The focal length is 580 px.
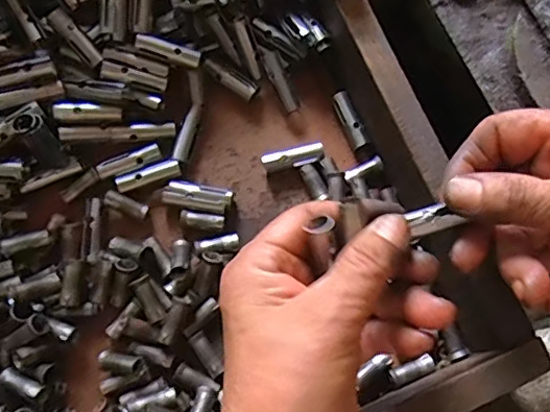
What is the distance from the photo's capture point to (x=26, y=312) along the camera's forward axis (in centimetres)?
31.2

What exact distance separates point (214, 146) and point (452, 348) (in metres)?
0.180

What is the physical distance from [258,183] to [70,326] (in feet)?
0.425

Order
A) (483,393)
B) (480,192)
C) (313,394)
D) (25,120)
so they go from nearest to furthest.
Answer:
(313,394)
(480,192)
(483,393)
(25,120)

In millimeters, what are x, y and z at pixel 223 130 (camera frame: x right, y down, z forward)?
(-31, -46, 358)

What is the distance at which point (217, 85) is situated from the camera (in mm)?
358

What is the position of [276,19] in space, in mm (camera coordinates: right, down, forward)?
(1, -113, 351)

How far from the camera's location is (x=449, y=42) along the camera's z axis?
1.128ft

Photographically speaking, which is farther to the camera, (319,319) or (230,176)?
(230,176)

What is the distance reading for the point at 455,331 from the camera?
1.032 ft

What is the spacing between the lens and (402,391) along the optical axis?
0.310m

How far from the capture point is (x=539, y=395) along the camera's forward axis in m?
0.311

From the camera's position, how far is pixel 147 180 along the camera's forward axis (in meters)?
0.338

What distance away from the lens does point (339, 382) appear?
0.688ft

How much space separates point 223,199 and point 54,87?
0.368 ft

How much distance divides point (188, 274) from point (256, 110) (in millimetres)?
111

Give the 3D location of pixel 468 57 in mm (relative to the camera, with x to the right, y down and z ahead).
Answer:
(113, -86, 335)

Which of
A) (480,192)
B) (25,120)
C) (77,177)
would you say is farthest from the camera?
(77,177)

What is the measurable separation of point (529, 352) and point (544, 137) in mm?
100

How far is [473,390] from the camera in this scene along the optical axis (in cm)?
26.4

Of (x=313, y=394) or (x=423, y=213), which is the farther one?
(x=423, y=213)

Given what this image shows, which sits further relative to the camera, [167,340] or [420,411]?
[167,340]

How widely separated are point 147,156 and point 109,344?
4.23 inches
